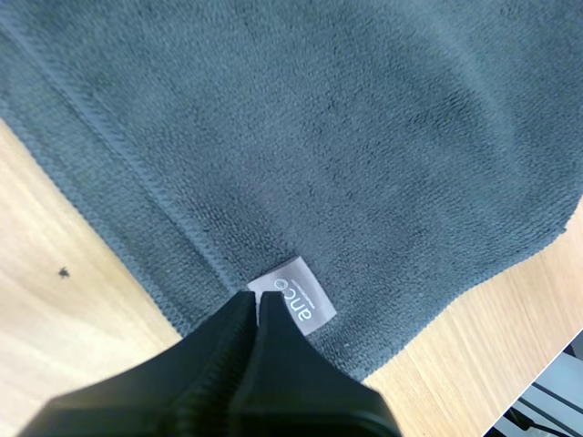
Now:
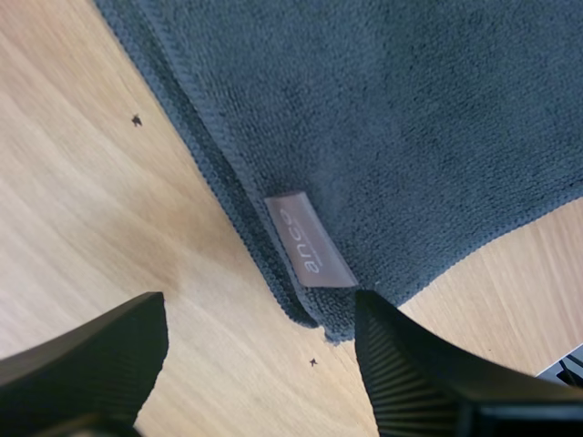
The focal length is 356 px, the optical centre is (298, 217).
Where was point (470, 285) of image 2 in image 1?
[399, 378]
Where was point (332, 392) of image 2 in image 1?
out of view
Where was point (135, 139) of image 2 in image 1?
[61, 291]
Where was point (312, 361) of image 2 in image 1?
out of view
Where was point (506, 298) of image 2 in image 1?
[433, 383]
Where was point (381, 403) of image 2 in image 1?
on the gripper
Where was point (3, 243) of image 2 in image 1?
out of view
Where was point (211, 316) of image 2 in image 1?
out of view
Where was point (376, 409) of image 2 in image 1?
on the gripper
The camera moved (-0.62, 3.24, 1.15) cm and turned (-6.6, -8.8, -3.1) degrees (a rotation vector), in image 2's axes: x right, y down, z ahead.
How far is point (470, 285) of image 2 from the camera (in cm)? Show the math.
In image 1: (399, 378)
Lens distortion: small
Corrected for the turn = (399, 378) rotated by (6.6, 8.8, 3.1) degrees = (447, 345)
Shift in y = 345 - 285 = 60 px
Pixels from centre = 345 - 217 = 128 px
Depth = (focal length × move down - pixels from centre × move ahead) / shift = (356 × 3.24 - 128 × 1.15) / 60 = (1153.44 - 147.2) / 60 = 1006.24 / 60 = 16.8 cm
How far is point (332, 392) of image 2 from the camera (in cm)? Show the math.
In image 1: out of view, so can't triangulate
Depth ≈ 16.3 cm
